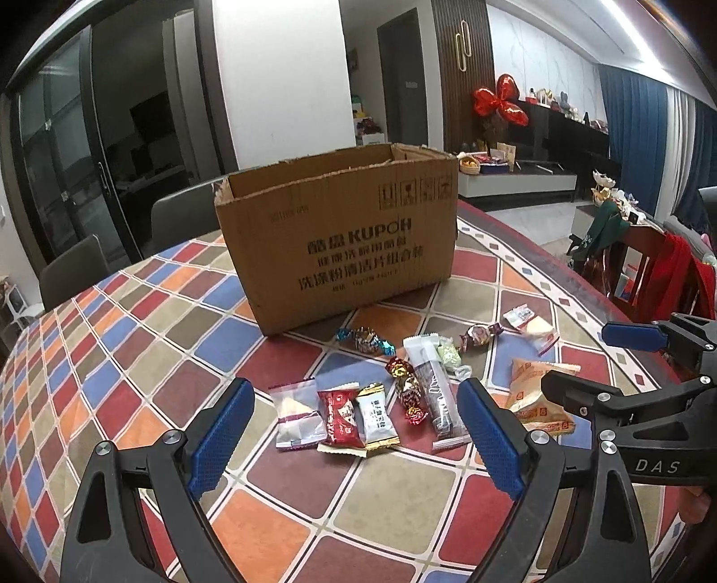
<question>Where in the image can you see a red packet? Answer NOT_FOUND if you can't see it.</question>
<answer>(339, 417)</answer>
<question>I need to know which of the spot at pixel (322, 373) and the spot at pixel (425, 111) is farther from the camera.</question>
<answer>spot at pixel (425, 111)</answer>
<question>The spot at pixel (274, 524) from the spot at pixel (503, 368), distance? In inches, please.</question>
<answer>9.0</answer>
